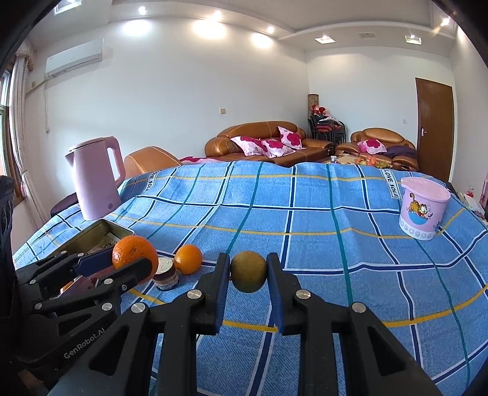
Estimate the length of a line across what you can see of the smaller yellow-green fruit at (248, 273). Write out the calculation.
Actual size ≈ 2.7 cm
Opposite edges: (248, 250), (248, 293)
Size in the image = 293 - 250 = 43 px
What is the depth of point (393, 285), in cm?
15.2
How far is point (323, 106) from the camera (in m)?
3.597
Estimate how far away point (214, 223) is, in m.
0.321
